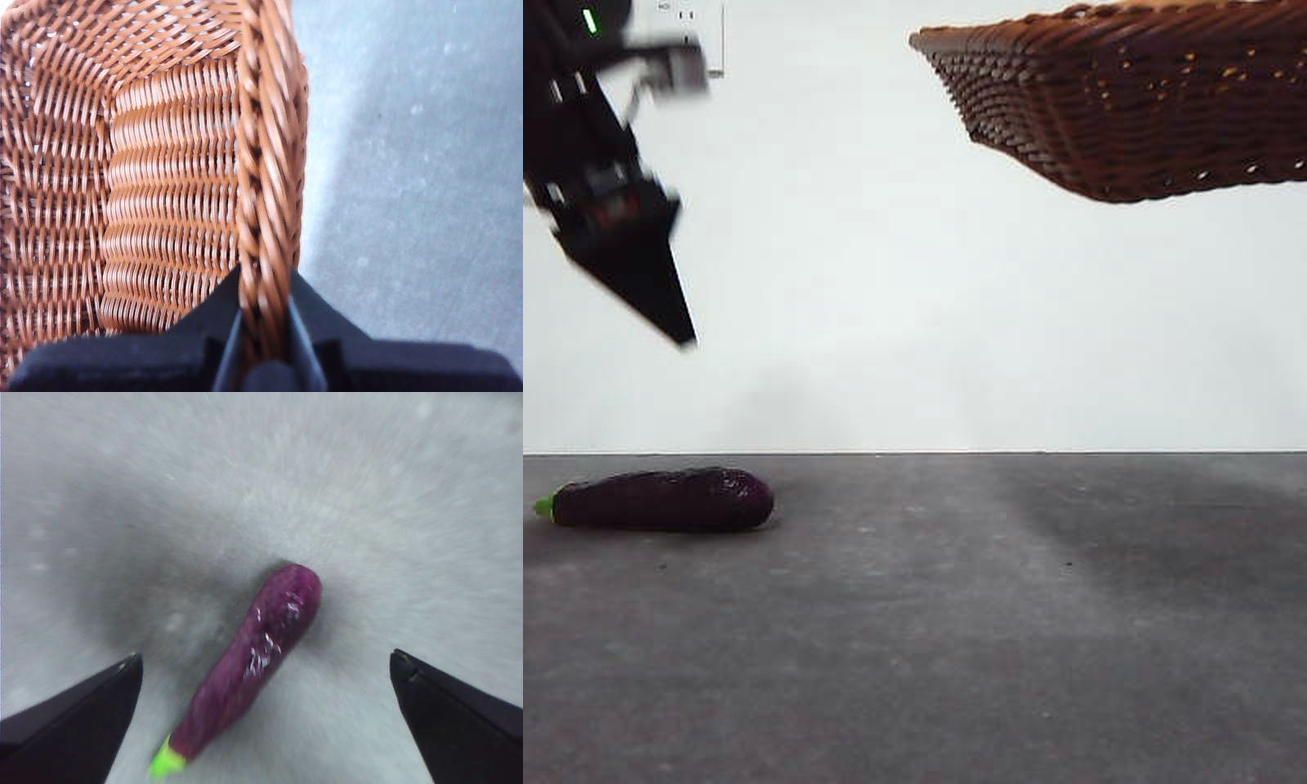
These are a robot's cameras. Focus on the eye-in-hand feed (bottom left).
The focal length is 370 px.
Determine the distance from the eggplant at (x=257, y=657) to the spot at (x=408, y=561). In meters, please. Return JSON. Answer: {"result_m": 0.126}
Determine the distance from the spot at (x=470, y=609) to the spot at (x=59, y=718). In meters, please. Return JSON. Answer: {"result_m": 0.246}
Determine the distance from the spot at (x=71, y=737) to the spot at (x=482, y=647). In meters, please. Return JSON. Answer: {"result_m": 0.241}
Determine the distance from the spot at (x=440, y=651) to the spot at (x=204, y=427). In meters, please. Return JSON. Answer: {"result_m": 0.261}
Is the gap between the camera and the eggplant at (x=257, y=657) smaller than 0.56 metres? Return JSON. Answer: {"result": true}
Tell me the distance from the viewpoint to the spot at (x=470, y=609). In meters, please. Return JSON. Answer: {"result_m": 0.250}
